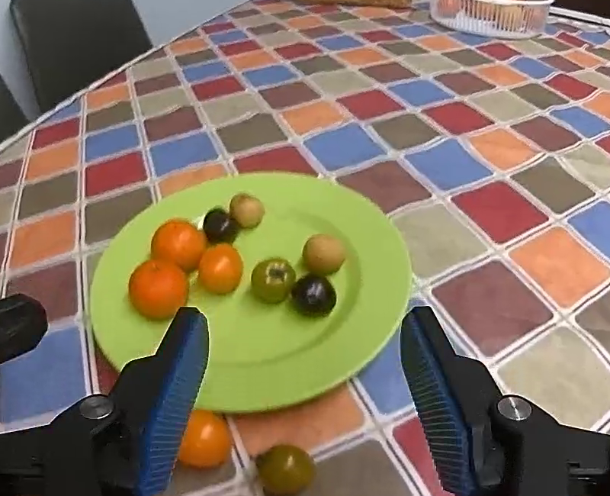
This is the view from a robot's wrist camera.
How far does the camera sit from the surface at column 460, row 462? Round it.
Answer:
3 in
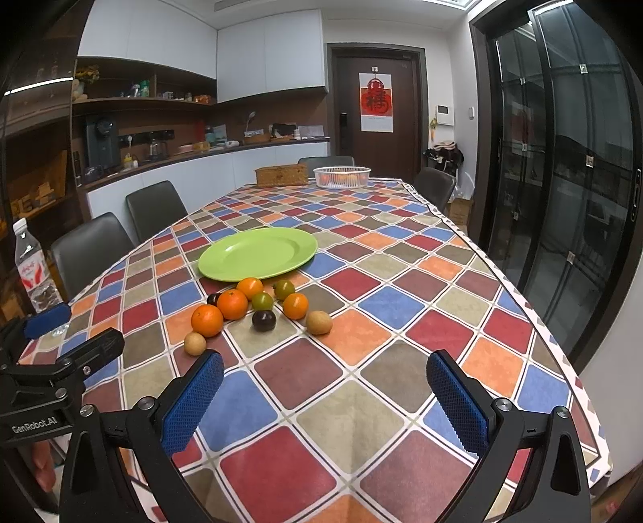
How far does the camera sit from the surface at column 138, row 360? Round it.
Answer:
9 in
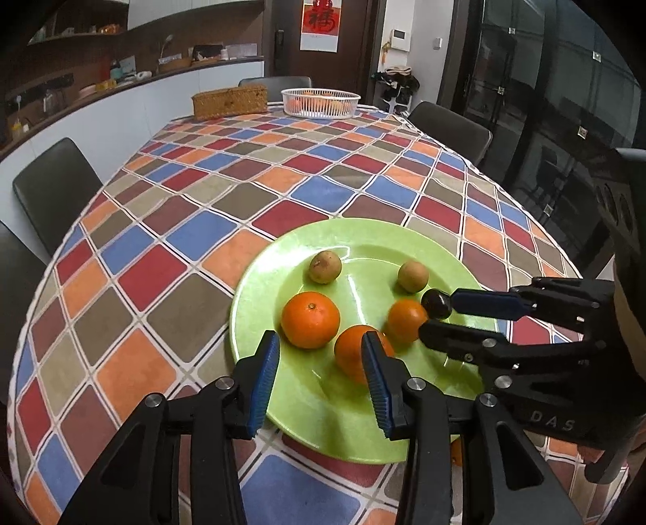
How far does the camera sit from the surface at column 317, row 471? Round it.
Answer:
5 in
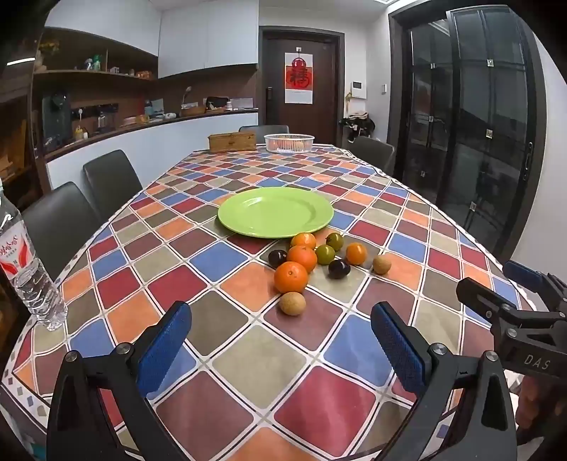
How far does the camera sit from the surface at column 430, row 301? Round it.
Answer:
9 in
